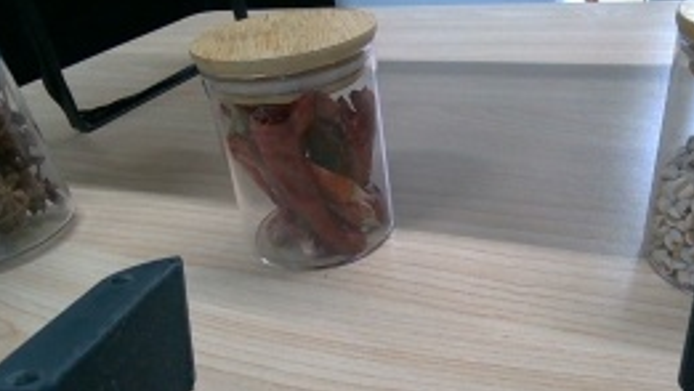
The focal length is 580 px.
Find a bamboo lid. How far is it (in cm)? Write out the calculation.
Pixel: (280, 43)
Opposite edges: (192, 53), (374, 33)
Size in pixels = sqrt((374 - 192)**2 + (53 - 33)**2) = 183 px
True size ~ 7.0 cm
Distance = focal length * true size / size in pixels = 580 * 7.0 / 183 = 22.2 cm
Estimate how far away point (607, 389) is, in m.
0.182
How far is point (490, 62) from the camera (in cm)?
47.3
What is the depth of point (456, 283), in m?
0.234
